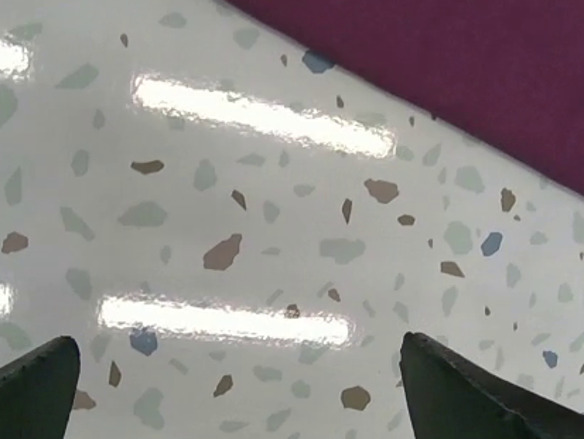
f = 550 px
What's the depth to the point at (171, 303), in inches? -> I'd say 10.1 in.
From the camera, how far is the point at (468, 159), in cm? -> The depth is 30.7 cm.
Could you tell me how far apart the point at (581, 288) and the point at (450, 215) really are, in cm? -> 11.5 cm or so.
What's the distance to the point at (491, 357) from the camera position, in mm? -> 331 mm or so.
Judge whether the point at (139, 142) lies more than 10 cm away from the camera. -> Yes
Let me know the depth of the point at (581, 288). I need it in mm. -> 351 mm from the camera.
